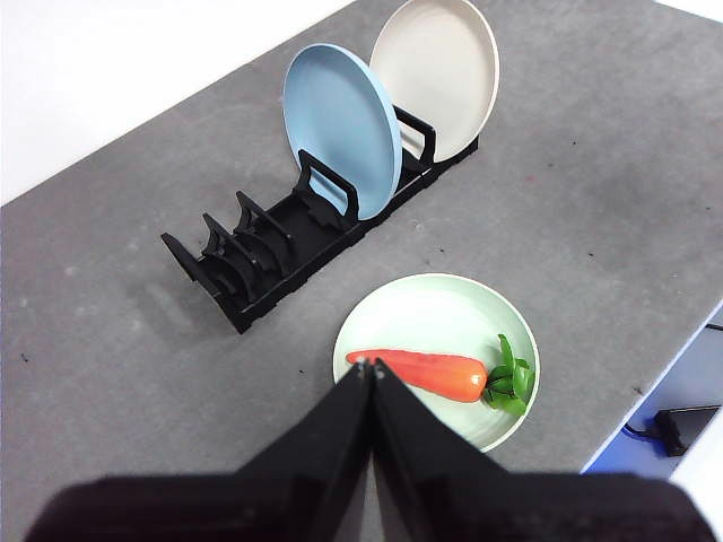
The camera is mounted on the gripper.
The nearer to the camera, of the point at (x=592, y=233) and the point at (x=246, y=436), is the point at (x=246, y=436).
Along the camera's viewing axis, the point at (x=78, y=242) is 0.691 metres out.
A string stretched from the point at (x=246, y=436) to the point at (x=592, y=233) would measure 0.444 metres.
